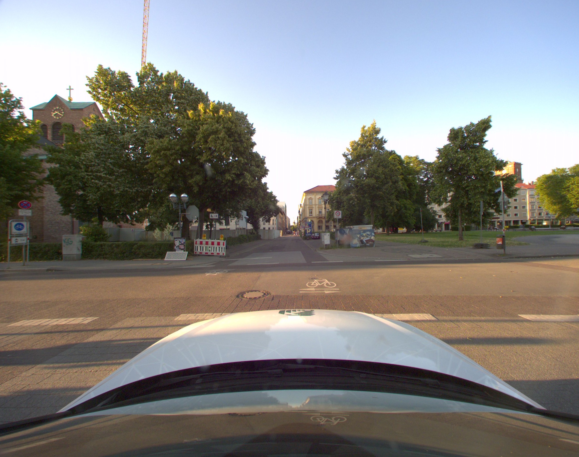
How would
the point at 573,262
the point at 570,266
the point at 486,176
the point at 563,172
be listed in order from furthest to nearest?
the point at 563,172, the point at 486,176, the point at 573,262, the point at 570,266

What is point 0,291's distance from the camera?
614cm

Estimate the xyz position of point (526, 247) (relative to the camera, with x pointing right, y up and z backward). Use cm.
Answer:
(1453, -126, -1352)

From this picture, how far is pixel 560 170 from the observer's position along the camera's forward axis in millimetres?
74945

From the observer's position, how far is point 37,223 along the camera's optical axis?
40.7 m

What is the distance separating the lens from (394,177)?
27309 millimetres

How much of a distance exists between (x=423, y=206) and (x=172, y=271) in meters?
51.1

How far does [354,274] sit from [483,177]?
1528cm

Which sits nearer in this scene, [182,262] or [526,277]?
[526,277]

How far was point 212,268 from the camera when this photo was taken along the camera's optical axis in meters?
9.36

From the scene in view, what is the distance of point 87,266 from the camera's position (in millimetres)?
10804

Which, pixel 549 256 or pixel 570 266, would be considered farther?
pixel 549 256

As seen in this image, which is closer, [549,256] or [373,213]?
[549,256]

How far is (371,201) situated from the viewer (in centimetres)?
2959

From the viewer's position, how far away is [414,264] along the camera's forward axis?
28.4ft

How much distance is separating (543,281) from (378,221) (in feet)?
110

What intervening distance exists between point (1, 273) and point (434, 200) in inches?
1009

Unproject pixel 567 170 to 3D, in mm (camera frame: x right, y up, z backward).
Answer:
(94466, 19323, -74784)

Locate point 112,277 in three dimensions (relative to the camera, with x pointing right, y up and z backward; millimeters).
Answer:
(-6530, -1765, -7791)

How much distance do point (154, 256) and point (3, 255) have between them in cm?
857

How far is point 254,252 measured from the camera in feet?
55.1

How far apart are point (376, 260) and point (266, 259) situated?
563 cm

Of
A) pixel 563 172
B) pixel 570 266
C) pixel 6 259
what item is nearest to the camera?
pixel 570 266
